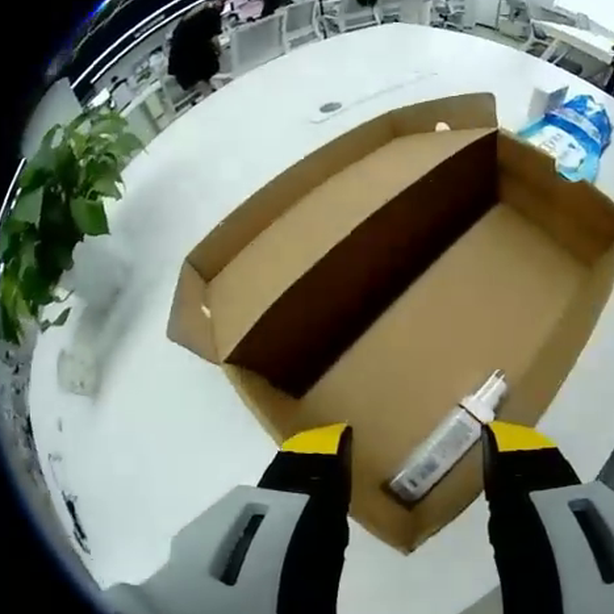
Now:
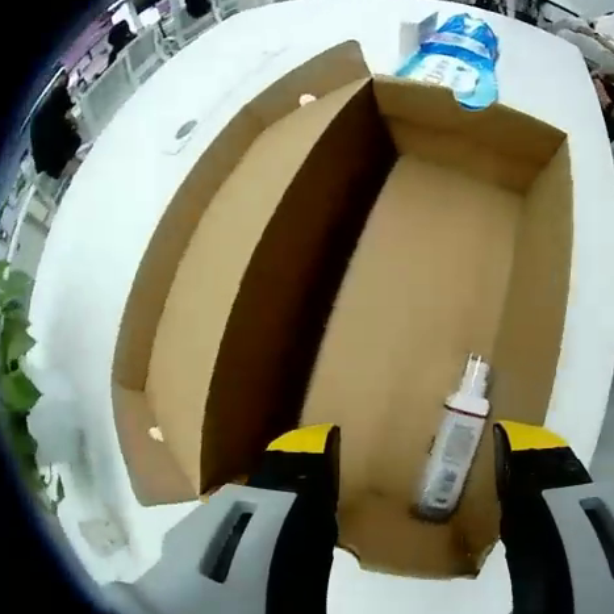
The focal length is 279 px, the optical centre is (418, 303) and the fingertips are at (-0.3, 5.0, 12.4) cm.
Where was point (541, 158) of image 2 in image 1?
[608, 237]
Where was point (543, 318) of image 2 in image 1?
[560, 362]
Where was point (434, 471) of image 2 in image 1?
[420, 456]
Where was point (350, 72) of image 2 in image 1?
[482, 119]
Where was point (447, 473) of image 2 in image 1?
[430, 462]
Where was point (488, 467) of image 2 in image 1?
[475, 467]
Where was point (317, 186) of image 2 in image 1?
[428, 196]
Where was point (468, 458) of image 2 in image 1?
[457, 454]
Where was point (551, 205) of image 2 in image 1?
[601, 281]
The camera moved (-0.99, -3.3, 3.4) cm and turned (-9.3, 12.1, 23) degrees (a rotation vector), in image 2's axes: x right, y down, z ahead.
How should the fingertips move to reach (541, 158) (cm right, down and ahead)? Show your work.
In image 1: (608, 237)
Lens distortion: too large to triangulate
Estimated depth ≈ 18.6 cm
Right of the camera ≈ 9.8 cm
Down from the camera ≈ -11.6 cm
From the fingertips = (right, down, depth) - fingertips = (9.8, -11.6, 18.6) - (-0.3, 5.0, 12.4) = (10.1, -16.6, 6.2) cm
Between the fingers? no
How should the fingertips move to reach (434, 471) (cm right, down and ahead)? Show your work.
In image 1: (420, 456)
Lens distortion: too large to triangulate
Estimated depth ≈ 15.6 cm
Right of the camera ≈ 1.0 cm
Down from the camera ≈ 10.8 cm
From the fingertips = (right, down, depth) - fingertips = (1.0, 10.8, 15.6) - (-0.3, 5.0, 12.4) = (1.3, 5.8, 3.2) cm
Between the fingers? no
